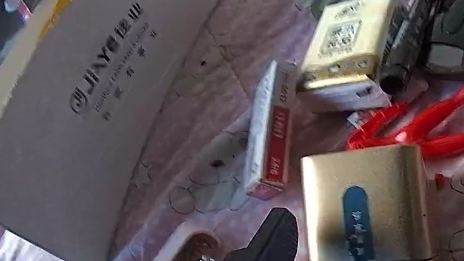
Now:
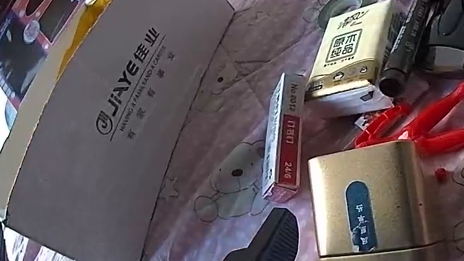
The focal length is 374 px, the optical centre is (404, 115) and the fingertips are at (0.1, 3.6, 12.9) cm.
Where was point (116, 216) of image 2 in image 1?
[86, 202]
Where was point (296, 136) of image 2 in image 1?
[285, 130]
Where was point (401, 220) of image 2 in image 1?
[401, 231]
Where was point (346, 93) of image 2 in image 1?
[341, 87]
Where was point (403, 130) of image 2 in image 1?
[400, 131]
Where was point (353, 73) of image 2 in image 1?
[351, 67]
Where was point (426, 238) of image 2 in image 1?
[428, 252]
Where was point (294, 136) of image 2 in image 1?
[283, 130]
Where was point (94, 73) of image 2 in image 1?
[72, 46]
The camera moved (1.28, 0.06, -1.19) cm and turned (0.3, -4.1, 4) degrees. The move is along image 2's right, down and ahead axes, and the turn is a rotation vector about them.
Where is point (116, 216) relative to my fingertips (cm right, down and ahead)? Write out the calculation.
In image 1: (86, 202)
Lens distortion: too large to triangulate
Depth by eye: about 21.5 cm
Right of the camera: about -22.2 cm
Down from the camera: about 7.8 cm
Offset = (right, down, depth) - fingertips = (-22.2, 7.8, 21.5) - (0.1, 3.6, 12.9) = (-22.3, 4.2, 8.6) cm
Would closing now pinch that exact spot? no
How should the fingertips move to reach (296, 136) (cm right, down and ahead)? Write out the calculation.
In image 1: (285, 130)
Lens distortion: small
Corrected for the turn = (285, 130) rotated by (-0.3, 4.1, -4) degrees = (315, 139)
Disparity in x = 315 - 296 = 19 px
Pixels from centre = 315 - 404 = -89 px
Depth = (focal length * move right - pixels from centre * move ahead) / disparity = (374 * 1.28 - (-89) * (-1.19)) / 19 = (478.72 - 105.91) / 19 = 372.81 / 19 = 19.6 cm
Right of the camera: about -5.9 cm
Down from the camera: about 1.1 cm
Offset = (right, down, depth) - fingertips = (-5.9, 1.1, 19.6) - (0.1, 3.6, 12.9) = (-6.0, -2.5, 6.7) cm
Would closing now pinch that exact spot? no
